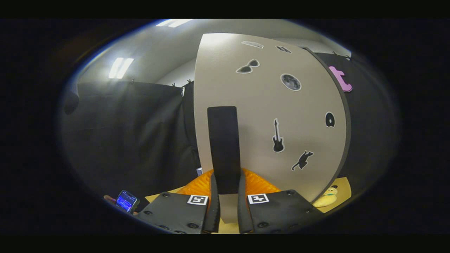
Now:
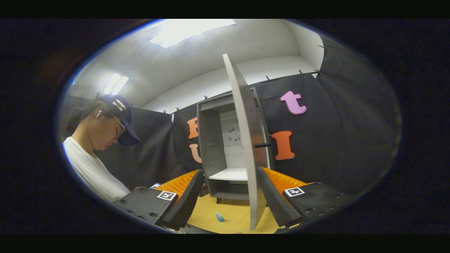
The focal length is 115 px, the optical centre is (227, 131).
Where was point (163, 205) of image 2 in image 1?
on the gripper
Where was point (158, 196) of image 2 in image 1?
on the gripper
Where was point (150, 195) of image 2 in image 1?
on the gripper
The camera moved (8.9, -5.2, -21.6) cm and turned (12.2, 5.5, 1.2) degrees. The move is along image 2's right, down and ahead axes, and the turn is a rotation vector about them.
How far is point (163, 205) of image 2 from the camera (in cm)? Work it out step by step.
In image 1: it moves with the camera, so can't triangulate
Depth ≈ 5.9 cm
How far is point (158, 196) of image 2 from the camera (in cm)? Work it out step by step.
In image 1: it moves with the camera, so can't triangulate
Depth ≈ 6.9 cm
